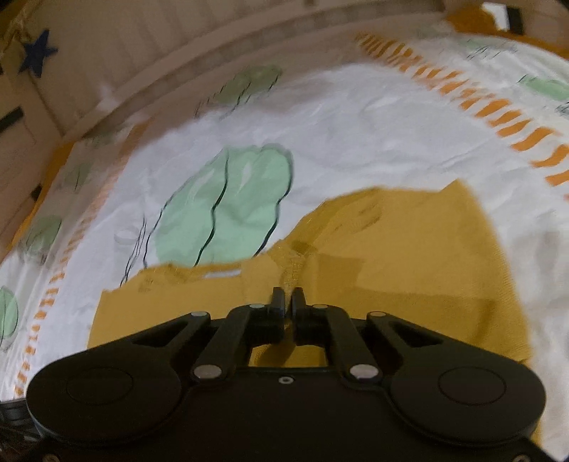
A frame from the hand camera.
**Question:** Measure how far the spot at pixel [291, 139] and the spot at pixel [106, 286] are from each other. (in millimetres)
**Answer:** 338 millimetres

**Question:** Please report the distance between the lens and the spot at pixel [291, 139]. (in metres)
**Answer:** 0.356 metres

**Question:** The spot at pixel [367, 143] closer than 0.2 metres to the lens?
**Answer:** no

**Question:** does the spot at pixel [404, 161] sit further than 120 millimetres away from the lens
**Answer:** yes

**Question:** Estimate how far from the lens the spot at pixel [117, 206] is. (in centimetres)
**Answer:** 47.3 centimetres

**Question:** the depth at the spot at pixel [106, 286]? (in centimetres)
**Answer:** 30.9 centimetres

